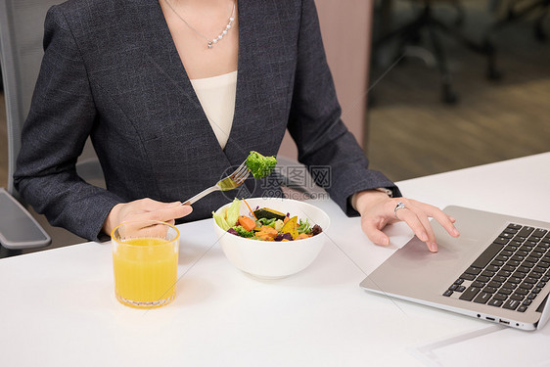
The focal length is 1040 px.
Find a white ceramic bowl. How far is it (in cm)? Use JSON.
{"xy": [274, 250], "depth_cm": 141.9}
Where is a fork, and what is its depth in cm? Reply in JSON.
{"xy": [224, 183], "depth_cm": 152.9}
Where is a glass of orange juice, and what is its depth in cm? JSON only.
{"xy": [145, 262], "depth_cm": 139.3}
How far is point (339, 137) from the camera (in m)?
1.87
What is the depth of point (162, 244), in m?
1.41
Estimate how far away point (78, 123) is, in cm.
168.4
